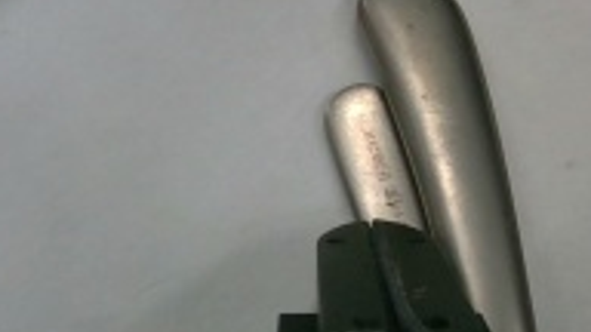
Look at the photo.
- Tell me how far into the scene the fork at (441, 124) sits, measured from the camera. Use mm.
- 97 mm.
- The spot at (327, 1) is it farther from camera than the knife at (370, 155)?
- Yes.
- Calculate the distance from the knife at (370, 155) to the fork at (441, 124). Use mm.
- 11 mm.
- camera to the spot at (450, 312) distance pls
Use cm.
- 7.6 cm.
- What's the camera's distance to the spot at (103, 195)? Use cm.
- 11.6 cm.
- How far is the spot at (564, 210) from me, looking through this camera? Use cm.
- 11.5 cm.
